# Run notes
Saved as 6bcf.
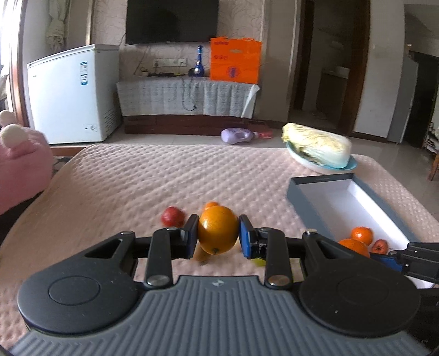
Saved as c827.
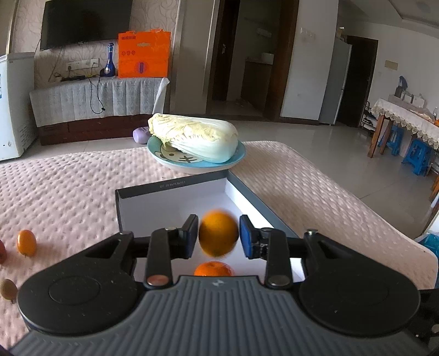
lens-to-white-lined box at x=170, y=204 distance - 0.29 meters.
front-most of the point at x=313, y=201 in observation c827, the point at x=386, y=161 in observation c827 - The point at x=313, y=201 in observation c827.
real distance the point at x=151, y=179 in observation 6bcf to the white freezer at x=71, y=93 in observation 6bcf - 1.58 meters.
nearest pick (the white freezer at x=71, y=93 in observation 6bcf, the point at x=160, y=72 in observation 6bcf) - The white freezer at x=71, y=93 in observation 6bcf.
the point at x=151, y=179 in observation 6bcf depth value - 0.39 meters.
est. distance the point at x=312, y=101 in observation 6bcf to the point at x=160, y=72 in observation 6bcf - 2.71 meters.
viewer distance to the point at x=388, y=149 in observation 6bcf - 2.25 meters.
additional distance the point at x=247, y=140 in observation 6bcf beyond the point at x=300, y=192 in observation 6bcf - 1.43 meters.
